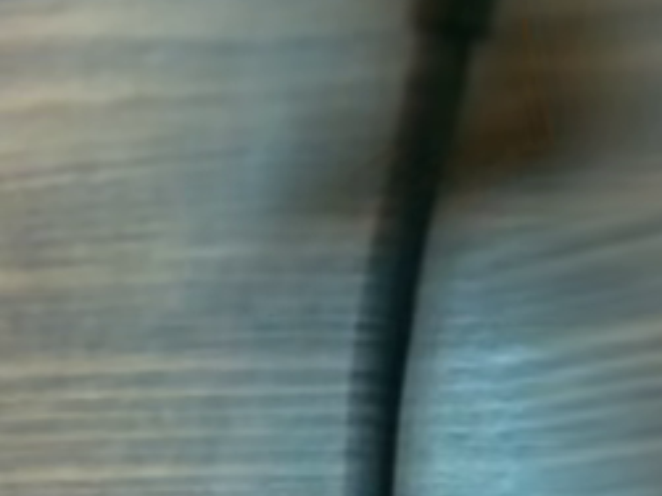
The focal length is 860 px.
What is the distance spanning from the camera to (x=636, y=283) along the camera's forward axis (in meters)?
0.129

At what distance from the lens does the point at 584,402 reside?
136 mm

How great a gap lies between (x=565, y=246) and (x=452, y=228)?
0.056 feet

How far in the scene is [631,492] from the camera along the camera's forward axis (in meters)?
0.141

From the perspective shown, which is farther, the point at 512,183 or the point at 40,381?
the point at 40,381

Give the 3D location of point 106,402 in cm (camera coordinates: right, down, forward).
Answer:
(-3.9, 2.7, 14.8)

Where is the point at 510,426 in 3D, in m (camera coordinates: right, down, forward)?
(0.030, 0.029, 0.140)

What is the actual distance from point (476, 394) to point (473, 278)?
0.067 feet

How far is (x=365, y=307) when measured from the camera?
13.6cm

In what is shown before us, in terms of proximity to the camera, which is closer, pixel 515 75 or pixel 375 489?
pixel 515 75

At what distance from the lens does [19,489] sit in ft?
0.513

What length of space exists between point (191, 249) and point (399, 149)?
3.7 cm

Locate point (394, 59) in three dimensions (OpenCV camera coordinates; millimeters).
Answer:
(9, -27, 122)

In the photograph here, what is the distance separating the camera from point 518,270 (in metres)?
0.130

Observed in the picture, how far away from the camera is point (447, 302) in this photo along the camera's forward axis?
0.134 metres

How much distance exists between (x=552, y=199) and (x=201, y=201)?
5.3 cm

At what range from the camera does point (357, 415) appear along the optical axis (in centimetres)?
14.2

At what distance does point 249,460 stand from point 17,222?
0.055 meters

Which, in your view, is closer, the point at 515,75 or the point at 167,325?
the point at 515,75

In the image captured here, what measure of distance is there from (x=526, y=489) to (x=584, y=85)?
0.222 feet

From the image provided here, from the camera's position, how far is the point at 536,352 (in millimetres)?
134
